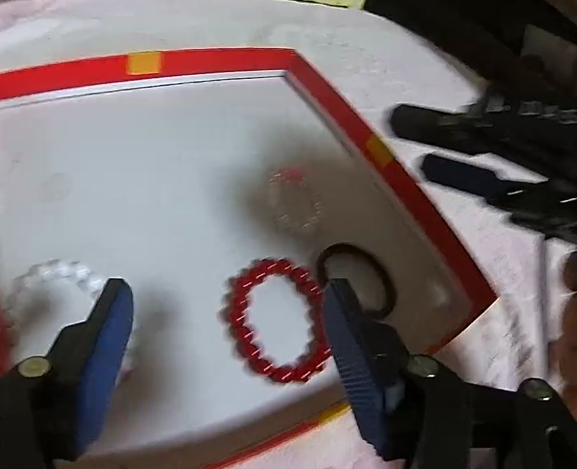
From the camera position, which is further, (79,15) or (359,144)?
(79,15)

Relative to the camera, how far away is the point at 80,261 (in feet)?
0.627

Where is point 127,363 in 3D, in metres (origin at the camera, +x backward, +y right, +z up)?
(-0.172, -0.070, -0.060)

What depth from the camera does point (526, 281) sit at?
317mm

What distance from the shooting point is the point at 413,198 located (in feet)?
0.933

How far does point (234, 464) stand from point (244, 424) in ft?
0.083

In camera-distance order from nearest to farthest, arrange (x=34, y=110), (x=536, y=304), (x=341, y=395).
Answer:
(x=341, y=395) → (x=34, y=110) → (x=536, y=304)

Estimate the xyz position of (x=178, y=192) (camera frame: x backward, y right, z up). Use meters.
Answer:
(-0.239, -0.065, 0.025)

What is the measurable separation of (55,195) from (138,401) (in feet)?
0.415

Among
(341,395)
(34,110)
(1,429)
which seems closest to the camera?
(1,429)

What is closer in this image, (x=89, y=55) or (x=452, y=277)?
(x=452, y=277)

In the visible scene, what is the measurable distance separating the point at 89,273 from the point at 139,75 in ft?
0.564

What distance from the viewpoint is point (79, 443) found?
0.064m

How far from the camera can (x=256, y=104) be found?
0.318 m

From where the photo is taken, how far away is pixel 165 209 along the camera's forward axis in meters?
0.228

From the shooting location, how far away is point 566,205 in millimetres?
184

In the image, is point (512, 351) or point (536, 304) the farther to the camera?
point (536, 304)

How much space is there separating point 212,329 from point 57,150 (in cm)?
14.8

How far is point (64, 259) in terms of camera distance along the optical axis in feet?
0.618

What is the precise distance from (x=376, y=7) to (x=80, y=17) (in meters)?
0.912

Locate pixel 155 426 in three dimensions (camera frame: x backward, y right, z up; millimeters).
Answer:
(-160, -54, -85)

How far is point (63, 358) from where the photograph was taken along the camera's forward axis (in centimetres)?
7.7

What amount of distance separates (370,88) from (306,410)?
0.348 meters
